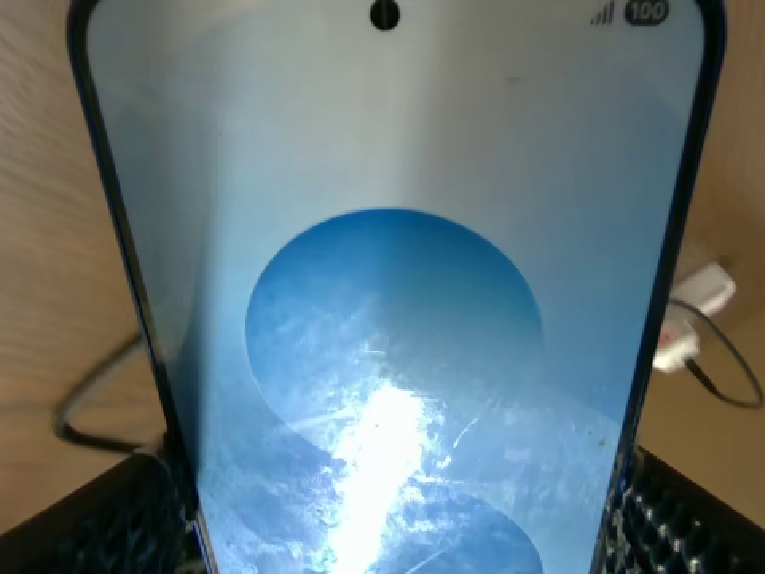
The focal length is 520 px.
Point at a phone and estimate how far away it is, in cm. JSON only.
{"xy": [399, 168], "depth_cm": 6.7}
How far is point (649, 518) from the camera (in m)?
0.084
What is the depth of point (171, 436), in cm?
8.9
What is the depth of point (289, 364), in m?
0.079
